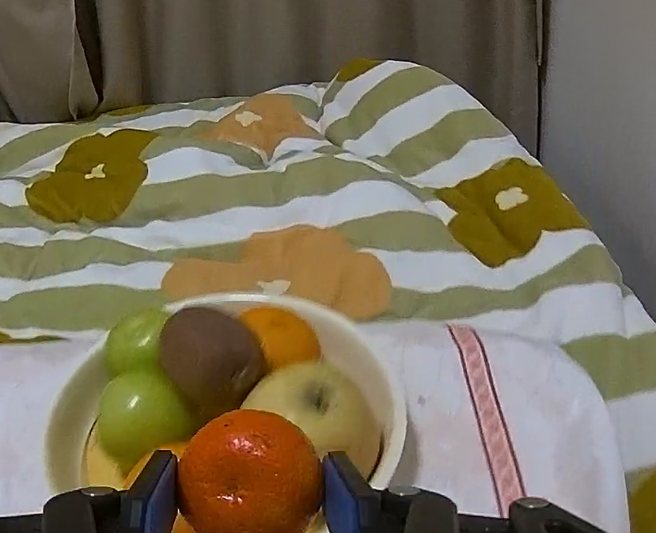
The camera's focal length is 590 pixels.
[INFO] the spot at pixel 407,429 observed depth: 13 inches.
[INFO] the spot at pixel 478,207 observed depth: 34 inches.
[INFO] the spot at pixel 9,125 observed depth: 46 inches.
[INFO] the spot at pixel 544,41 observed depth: 49 inches.
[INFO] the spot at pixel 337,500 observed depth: 5 inches.
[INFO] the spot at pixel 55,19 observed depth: 41 inches.
